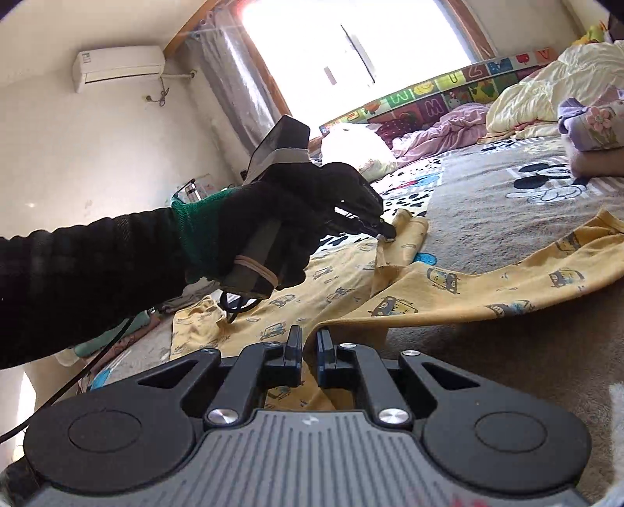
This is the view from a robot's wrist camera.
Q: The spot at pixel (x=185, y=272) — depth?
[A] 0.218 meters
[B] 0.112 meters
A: [A]
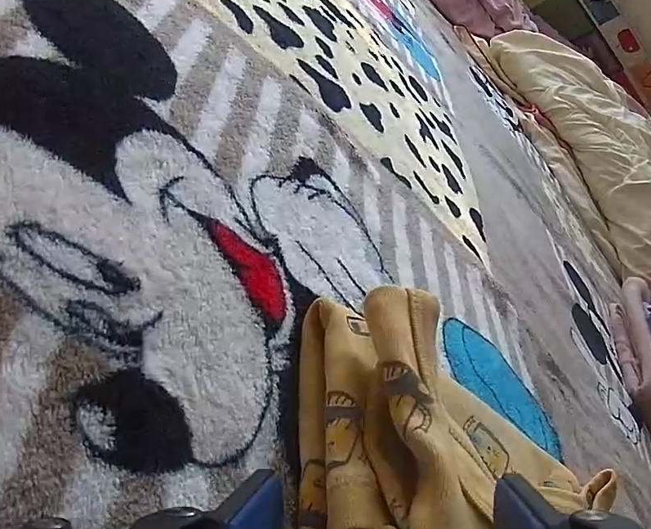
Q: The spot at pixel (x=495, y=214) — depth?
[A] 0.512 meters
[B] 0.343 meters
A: [A]
